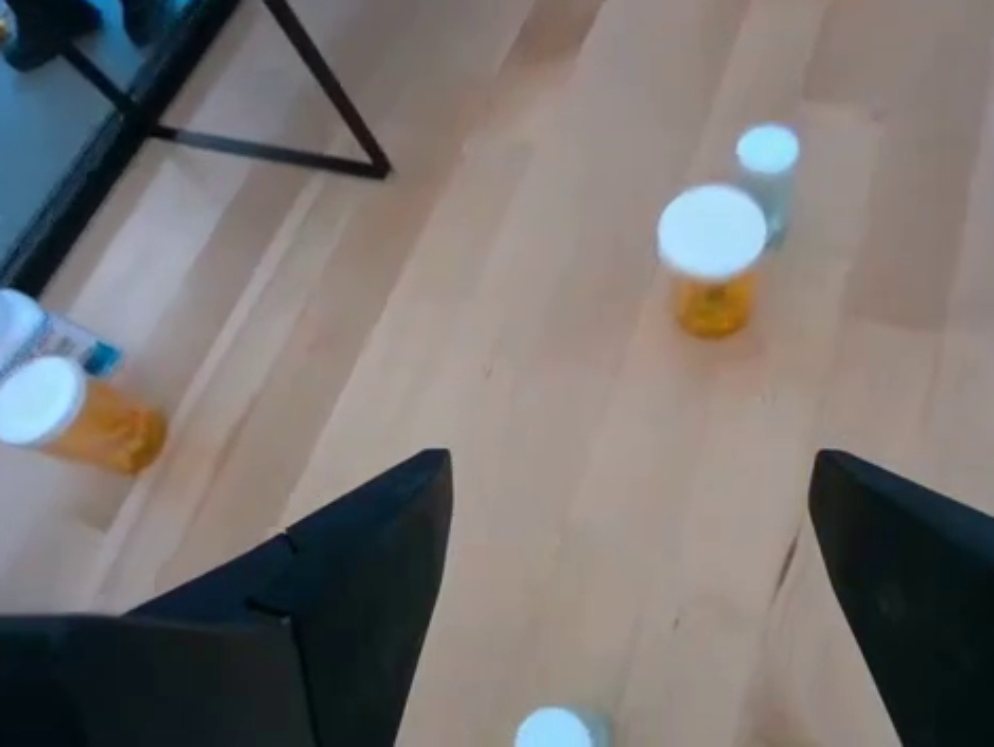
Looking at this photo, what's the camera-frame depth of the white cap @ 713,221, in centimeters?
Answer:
about 29.1 cm
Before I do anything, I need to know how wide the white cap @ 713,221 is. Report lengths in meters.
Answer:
about 0.045 m
